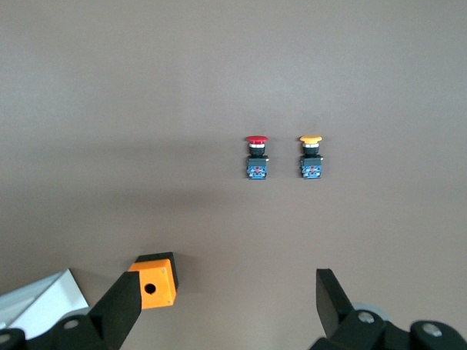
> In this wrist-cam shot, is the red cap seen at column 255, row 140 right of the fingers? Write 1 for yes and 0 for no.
1
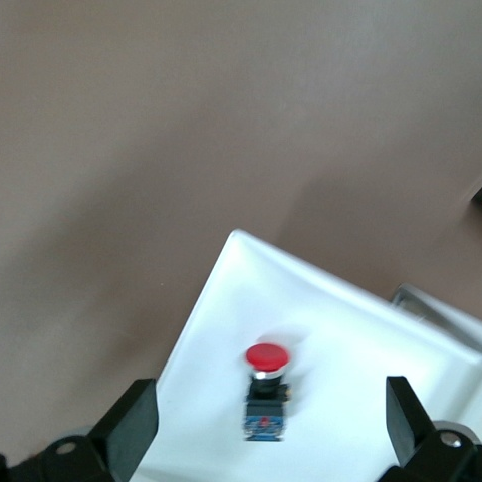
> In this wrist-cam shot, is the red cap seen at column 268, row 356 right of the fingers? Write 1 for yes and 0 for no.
0
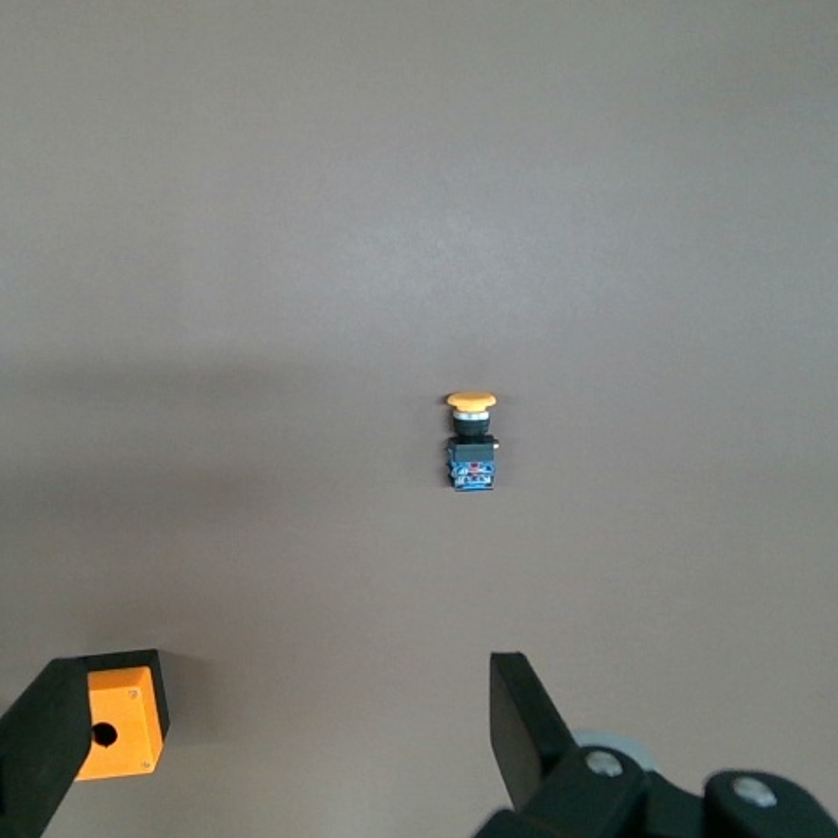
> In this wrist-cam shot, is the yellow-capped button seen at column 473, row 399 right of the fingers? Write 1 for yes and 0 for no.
1
